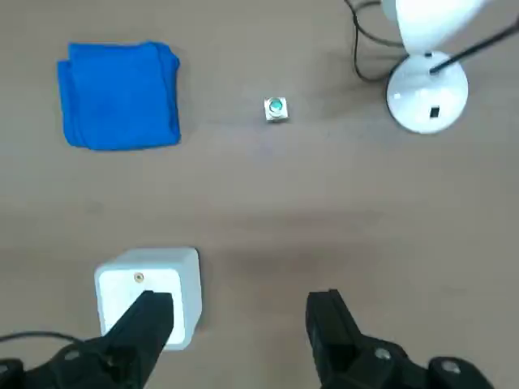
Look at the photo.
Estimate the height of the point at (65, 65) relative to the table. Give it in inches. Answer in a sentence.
Relative to the table, the height of the point at (65, 65) is 0.8in.
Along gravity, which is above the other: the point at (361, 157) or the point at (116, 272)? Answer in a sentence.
Of the point at (361, 157) and the point at (116, 272), the point at (116, 272) is higher.
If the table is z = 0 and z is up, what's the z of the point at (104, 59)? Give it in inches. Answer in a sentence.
Relative to the table, the height of the point at (104, 59) is 1.3in.
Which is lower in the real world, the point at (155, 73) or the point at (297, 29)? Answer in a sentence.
Of the point at (155, 73) and the point at (297, 29), the point at (297, 29) is lower.
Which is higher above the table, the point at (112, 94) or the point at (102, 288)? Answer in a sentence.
Of the point at (112, 94) and the point at (102, 288), the point at (102, 288) is higher.
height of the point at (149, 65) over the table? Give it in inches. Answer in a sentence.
Measured up from the table, the point at (149, 65) is at 1.3in.
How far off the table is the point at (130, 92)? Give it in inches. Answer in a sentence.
Relative to the table, the height of the point at (130, 92) is 1.3in.
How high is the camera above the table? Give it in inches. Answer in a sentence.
The camera is 23.2in above the table.
